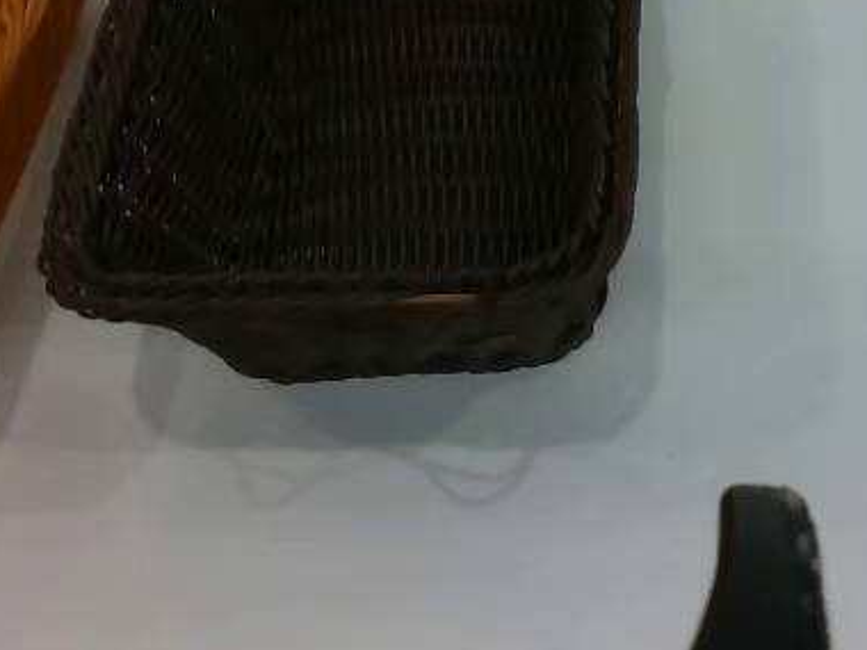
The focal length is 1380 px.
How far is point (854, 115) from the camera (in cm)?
58.1
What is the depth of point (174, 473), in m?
0.51
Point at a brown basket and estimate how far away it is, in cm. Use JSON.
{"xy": [350, 156], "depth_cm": 57.4}
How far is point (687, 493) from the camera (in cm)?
49.3
